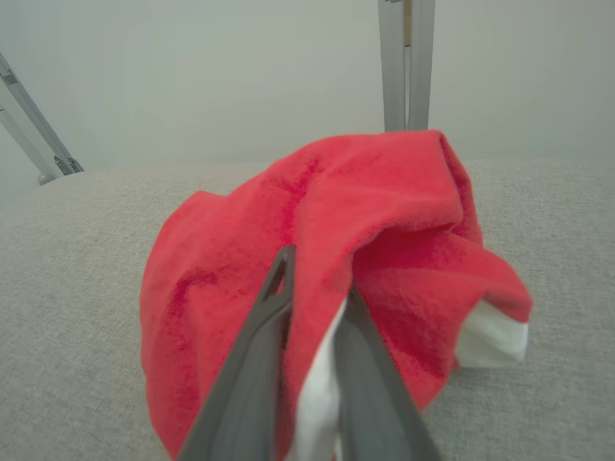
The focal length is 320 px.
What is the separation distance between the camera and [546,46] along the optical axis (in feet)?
1.443

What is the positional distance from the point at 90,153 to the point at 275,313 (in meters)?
1.080

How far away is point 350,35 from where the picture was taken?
1.670 ft

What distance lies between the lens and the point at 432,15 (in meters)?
0.460

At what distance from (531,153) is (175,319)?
623 millimetres

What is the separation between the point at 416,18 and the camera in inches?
18.39

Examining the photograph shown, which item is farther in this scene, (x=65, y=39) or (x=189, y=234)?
(x=65, y=39)

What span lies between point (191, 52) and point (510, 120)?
23.19 inches

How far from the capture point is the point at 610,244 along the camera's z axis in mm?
188

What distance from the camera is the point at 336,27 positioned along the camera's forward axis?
1.666 feet

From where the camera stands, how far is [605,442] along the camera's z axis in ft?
0.385

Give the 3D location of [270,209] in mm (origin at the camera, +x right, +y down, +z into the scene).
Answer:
(-14, -8, 123)

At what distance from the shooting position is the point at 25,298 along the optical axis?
250mm

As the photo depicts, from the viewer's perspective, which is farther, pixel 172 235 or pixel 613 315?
pixel 613 315

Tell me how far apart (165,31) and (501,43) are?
0.586 meters

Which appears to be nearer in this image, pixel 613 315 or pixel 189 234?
pixel 189 234

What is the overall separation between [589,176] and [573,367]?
0.600 ft

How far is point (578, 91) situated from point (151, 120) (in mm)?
834

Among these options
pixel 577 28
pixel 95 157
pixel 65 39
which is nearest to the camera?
pixel 577 28

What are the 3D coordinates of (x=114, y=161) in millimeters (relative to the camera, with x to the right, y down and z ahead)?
(-560, -200, 898)

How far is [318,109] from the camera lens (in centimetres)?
60.8

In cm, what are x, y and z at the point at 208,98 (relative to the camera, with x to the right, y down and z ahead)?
(-21.0, -28.1, 66.6)

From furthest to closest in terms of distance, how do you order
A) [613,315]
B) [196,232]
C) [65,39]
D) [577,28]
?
[65,39], [577,28], [613,315], [196,232]
